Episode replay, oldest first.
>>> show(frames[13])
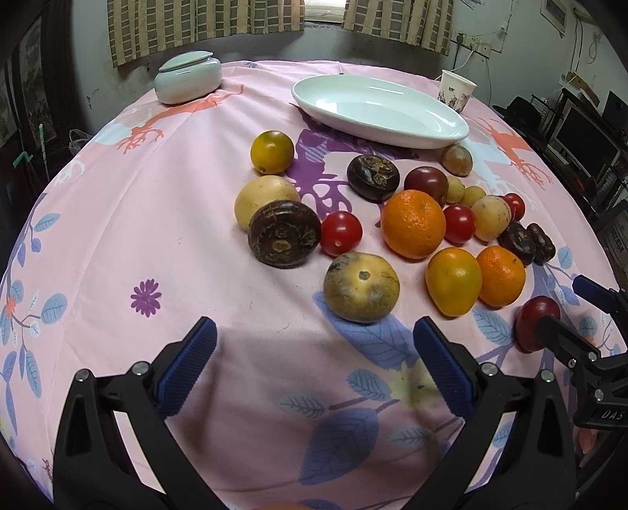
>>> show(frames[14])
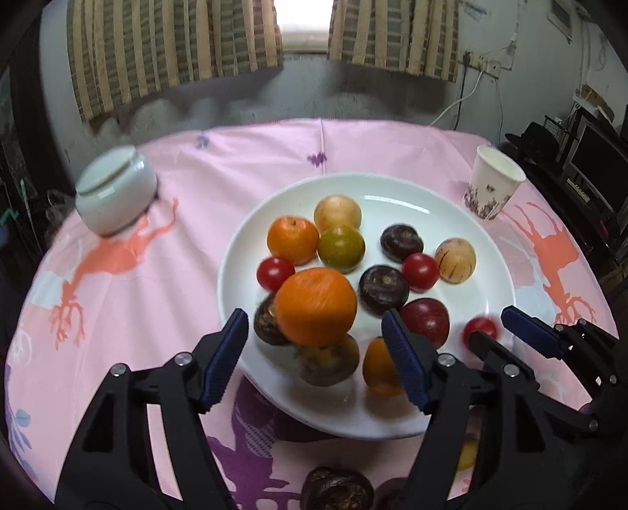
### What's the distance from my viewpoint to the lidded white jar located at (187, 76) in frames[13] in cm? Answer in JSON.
{"estimate_cm": 29.6}

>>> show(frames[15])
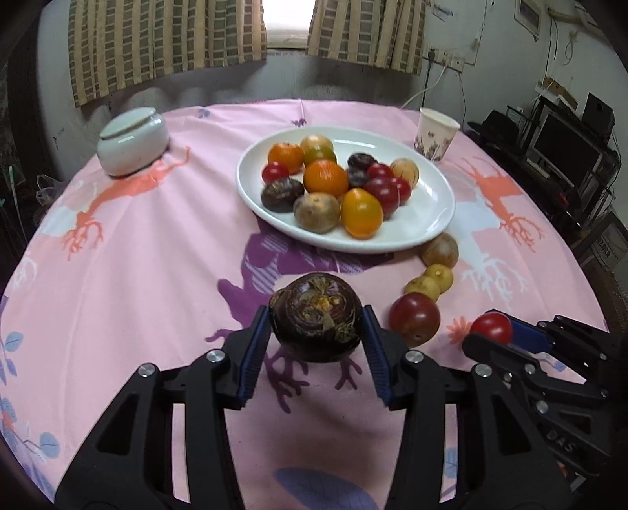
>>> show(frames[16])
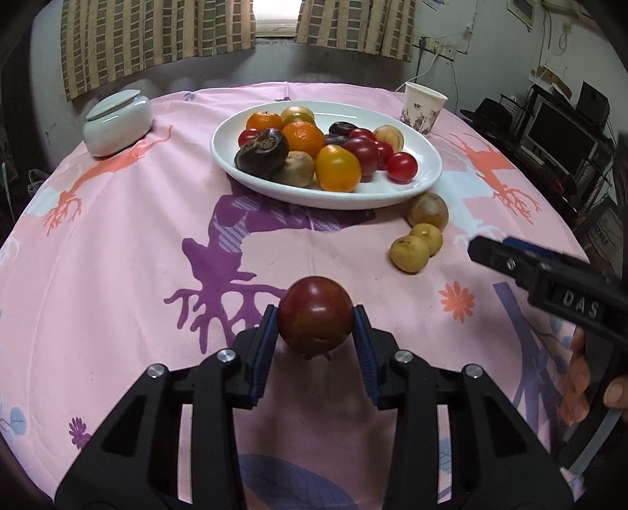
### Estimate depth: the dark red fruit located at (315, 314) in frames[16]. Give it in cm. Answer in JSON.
{"estimate_cm": 10.3}

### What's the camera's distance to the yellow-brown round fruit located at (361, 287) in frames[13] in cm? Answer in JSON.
{"estimate_cm": 11.7}

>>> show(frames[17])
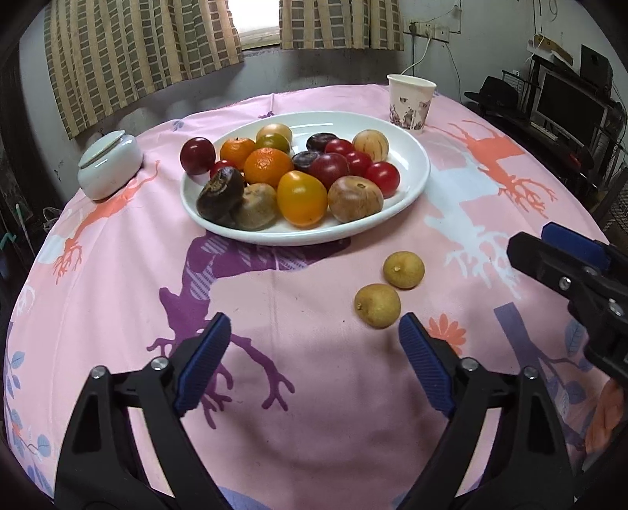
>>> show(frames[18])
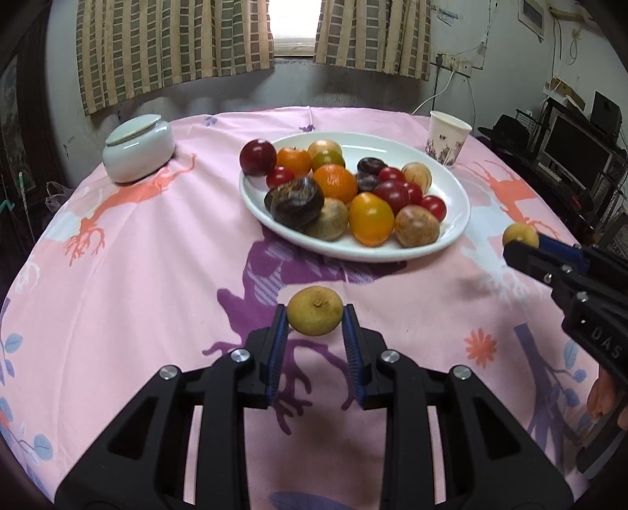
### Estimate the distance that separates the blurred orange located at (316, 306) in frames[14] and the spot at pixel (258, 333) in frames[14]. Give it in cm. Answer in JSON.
{"estimate_cm": 6.3}

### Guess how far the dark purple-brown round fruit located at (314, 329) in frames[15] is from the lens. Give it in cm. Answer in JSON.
{"estimate_cm": 9.9}

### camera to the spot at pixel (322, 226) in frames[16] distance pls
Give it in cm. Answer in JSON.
{"estimate_cm": 18.7}

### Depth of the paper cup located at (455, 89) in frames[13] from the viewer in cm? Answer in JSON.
{"estimate_cm": 30.7}

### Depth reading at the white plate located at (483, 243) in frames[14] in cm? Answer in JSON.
{"estimate_cm": 20.2}

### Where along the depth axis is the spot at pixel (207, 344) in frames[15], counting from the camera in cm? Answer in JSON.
{"estimate_cm": 15.3}

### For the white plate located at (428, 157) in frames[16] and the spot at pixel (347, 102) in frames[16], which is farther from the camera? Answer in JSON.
{"estimate": "spot at pixel (347, 102) in frames[16]"}

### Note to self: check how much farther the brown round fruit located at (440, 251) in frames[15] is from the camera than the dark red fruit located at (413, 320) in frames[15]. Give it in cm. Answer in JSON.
{"estimate_cm": 5.7}

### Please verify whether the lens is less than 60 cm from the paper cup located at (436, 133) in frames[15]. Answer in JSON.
{"estimate": true}

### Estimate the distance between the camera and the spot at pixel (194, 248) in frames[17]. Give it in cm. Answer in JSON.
{"estimate_cm": 18.9}

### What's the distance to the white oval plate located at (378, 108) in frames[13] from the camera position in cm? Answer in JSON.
{"estimate_cm": 31.8}

